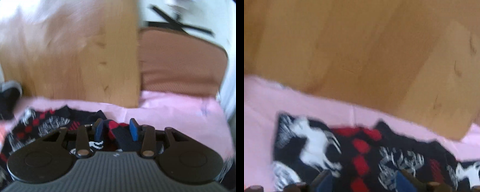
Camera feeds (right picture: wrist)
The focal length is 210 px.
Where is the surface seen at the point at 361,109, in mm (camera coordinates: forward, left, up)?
(353, 1, -23)

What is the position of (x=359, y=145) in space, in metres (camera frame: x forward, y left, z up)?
(0.239, 0.003, -0.058)

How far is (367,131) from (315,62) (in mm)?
131

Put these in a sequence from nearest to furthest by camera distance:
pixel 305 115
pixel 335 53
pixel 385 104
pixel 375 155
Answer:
pixel 375 155 < pixel 305 115 < pixel 335 53 < pixel 385 104

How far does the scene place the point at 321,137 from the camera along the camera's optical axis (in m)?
0.204

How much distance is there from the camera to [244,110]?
0.220 metres

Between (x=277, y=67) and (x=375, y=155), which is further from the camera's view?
(x=277, y=67)

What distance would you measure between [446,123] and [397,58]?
0.181 metres

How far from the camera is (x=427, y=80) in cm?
34.8

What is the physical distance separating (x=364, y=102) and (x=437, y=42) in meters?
0.160

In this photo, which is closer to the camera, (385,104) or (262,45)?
(262,45)

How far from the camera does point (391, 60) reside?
32.1cm

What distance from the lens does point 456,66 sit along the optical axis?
33.8 cm

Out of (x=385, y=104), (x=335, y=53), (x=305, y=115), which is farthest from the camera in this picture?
(x=385, y=104)

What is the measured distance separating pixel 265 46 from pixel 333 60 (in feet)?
0.350

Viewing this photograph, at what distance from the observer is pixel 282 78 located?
0.304 meters

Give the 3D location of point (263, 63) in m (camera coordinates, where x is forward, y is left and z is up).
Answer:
(0.287, 0.150, 0.053)

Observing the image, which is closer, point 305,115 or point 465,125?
point 305,115

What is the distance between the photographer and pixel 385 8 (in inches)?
10.77

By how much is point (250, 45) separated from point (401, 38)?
22.7cm

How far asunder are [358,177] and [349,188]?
20 mm

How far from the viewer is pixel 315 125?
0.210 metres

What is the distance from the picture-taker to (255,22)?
0.253 metres
